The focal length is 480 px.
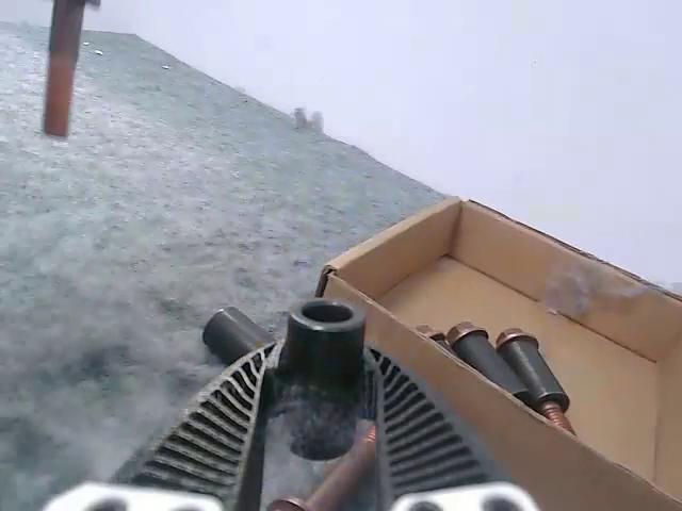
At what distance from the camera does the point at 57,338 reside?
17.4 centimetres

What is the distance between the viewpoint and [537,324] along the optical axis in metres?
0.278

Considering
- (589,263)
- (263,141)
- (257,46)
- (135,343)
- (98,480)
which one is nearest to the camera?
(98,480)

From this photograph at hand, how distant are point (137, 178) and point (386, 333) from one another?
0.197 metres

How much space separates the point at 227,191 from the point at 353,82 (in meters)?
0.210

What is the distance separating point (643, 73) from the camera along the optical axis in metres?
0.339

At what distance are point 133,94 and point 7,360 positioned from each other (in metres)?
0.326

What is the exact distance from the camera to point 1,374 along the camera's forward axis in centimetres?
15.5

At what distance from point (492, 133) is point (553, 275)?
0.164 metres

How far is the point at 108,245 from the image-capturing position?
0.749 feet

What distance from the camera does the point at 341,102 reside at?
47.4cm

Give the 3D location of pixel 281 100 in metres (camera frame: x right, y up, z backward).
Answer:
(-0.074, 0.166, -0.512)

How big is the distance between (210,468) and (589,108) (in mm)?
377

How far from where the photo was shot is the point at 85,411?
0.501ft

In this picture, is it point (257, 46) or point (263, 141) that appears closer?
point (263, 141)

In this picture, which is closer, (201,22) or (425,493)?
(425,493)

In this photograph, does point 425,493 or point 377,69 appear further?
point 377,69

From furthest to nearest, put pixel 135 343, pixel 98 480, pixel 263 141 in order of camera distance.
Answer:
pixel 263 141
pixel 135 343
pixel 98 480

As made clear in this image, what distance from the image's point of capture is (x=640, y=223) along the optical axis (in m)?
0.365

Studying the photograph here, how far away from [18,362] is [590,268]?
0.902ft

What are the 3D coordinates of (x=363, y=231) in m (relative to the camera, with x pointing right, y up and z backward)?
(0.008, 0.017, -0.322)

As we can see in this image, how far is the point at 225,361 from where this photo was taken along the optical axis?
0.185 metres

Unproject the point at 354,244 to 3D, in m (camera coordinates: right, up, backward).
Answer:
(0.002, 0.008, -0.303)
